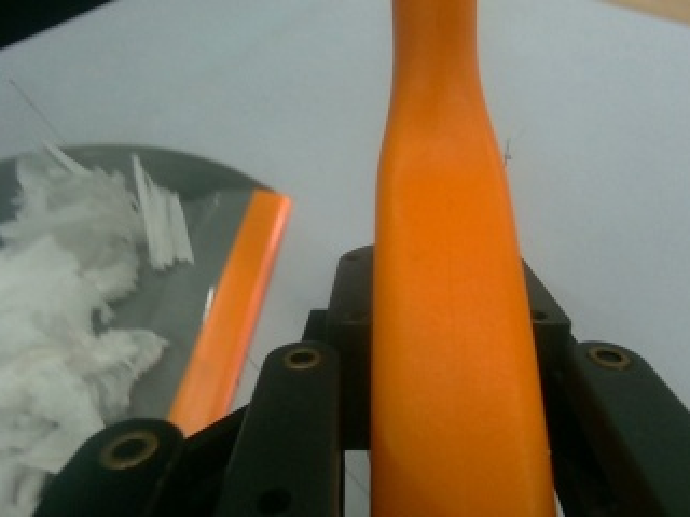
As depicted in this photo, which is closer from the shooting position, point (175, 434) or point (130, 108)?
point (175, 434)

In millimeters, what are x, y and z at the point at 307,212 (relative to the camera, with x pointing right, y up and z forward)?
(-17, 21, 215)

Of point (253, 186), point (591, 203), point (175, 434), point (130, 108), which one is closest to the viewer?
point (175, 434)

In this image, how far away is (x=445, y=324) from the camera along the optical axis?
7.0 centimetres

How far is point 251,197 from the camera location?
22.4cm

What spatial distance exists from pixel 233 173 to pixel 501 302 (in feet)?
0.62

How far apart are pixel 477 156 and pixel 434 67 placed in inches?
0.84

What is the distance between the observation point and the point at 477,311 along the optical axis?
7.1cm

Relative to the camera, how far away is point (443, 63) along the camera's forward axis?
9.2cm

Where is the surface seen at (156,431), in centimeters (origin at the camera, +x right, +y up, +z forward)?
(-2.5, -2.3, 6.4)

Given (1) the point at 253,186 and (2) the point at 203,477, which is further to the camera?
(1) the point at 253,186

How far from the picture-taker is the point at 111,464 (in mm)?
58

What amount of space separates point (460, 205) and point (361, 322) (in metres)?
0.03

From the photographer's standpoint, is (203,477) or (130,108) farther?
(130,108)

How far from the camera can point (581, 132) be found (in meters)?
0.22

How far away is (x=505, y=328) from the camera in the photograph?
0.07m

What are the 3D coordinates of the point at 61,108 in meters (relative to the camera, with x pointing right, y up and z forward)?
(-0.168, 0.089, 0.293)

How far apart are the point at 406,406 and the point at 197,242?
0.549ft

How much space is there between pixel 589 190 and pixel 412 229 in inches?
6.05

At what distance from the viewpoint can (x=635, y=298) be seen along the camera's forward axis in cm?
16.5

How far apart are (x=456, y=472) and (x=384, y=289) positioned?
29mm

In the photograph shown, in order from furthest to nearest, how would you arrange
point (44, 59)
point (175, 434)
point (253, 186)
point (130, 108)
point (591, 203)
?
1. point (44, 59)
2. point (130, 108)
3. point (253, 186)
4. point (591, 203)
5. point (175, 434)

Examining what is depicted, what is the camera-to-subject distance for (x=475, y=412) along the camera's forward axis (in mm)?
63
